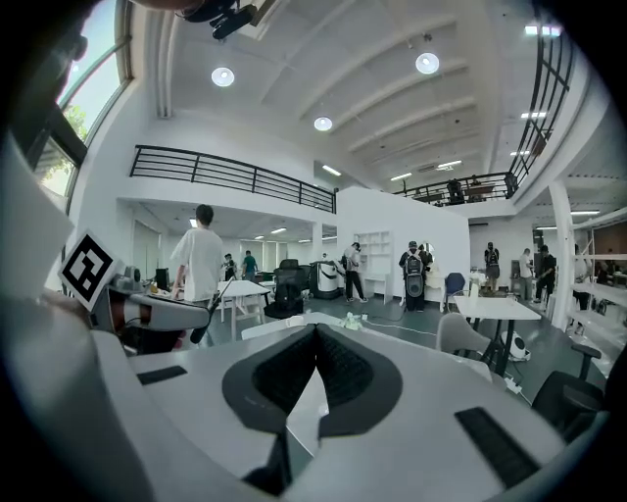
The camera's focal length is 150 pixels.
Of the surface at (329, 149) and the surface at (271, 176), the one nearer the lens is the surface at (271, 176).
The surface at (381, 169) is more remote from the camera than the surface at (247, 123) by 374 centimeters.
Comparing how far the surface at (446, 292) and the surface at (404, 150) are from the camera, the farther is the surface at (404, 150).
